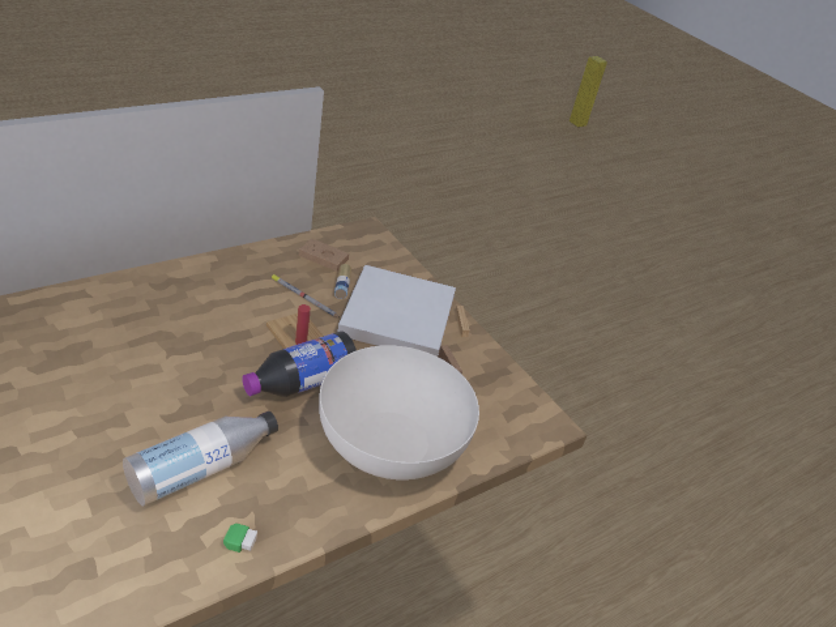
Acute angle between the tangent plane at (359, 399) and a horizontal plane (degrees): 37
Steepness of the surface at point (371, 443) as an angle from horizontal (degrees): 0
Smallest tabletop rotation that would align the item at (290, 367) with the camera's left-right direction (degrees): 35
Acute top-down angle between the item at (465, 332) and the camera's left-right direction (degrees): 83
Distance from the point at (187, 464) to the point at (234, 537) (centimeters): 10.3
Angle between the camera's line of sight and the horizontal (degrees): 39
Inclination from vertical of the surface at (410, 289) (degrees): 90
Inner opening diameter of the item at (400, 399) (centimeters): 20.5
